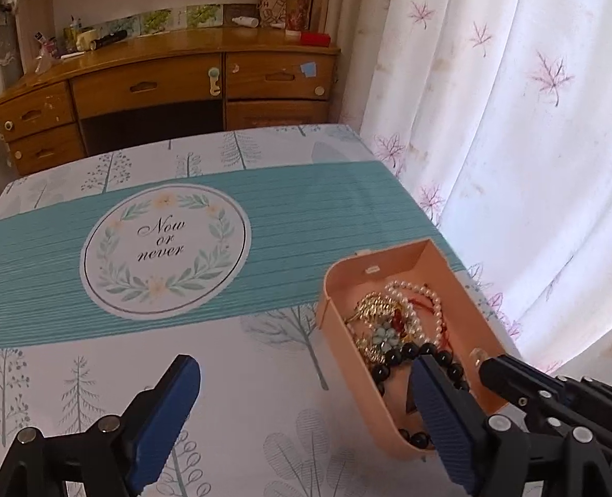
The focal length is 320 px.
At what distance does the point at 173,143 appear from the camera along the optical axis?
1.572ft

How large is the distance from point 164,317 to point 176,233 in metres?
0.111

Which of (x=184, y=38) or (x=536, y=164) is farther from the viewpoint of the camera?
(x=184, y=38)

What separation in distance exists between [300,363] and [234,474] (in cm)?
10.9

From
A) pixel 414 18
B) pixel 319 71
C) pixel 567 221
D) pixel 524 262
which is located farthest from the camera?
pixel 319 71

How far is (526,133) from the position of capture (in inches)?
12.67

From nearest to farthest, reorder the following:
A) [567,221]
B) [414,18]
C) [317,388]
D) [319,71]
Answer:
1. [317,388]
2. [567,221]
3. [414,18]
4. [319,71]

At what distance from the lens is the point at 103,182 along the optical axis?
1.302 feet

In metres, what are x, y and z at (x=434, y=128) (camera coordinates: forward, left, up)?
(0.530, -0.237, 0.226)

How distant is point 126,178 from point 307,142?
293 mm

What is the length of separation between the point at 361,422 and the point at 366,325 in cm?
9.1

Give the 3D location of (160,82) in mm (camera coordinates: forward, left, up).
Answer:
(792, 434, 504)

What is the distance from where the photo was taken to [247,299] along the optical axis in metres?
0.295

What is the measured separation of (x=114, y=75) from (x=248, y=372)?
0.949 metres

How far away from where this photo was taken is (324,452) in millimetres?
206

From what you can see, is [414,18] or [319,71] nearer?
[414,18]

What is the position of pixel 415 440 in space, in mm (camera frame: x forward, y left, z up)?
(206, -87, -149)

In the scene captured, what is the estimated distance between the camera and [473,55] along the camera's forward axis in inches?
16.28

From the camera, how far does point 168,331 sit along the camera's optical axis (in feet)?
0.857

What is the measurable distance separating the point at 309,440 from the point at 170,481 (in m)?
0.113

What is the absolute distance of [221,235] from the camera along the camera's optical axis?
347 millimetres

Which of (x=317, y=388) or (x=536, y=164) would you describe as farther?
(x=536, y=164)

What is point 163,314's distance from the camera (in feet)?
0.894
